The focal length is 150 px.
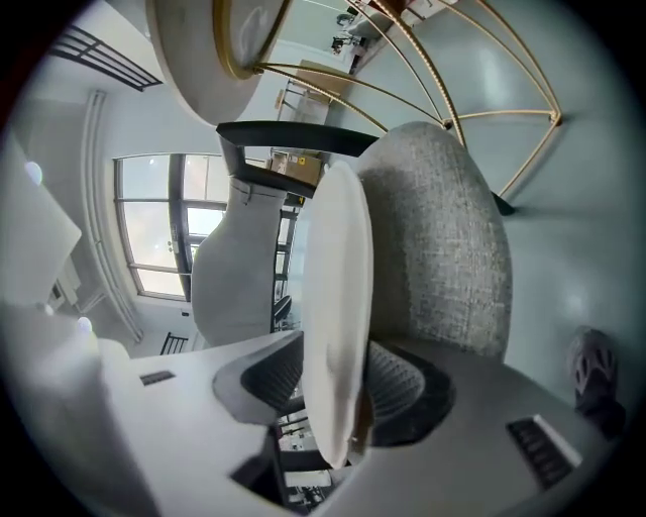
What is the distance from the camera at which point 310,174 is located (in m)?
1.903

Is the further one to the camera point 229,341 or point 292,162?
point 292,162

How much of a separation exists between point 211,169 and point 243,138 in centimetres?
324.6

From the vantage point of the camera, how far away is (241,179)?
0.775ft

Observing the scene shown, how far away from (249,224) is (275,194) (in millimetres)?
94

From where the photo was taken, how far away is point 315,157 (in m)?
2.112

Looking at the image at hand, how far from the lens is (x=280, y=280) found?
12.034 ft

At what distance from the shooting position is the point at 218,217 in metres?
2.609

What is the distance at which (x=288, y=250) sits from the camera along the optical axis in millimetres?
3419

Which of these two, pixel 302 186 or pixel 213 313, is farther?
pixel 213 313

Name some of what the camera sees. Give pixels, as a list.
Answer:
- off-white rounded cushion [337, 283]
- grey fabric chair [444, 231]

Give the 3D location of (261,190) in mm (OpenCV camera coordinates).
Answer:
(-125, -127, 263)

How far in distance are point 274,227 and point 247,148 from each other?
271.3 centimetres

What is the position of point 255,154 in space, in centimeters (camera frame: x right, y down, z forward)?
(-120.8, -172.1, 214.2)

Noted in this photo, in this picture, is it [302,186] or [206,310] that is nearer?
[302,186]

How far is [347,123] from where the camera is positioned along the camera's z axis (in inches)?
50.90

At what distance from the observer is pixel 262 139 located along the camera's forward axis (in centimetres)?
15.5

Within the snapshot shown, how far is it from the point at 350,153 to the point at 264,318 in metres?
0.415
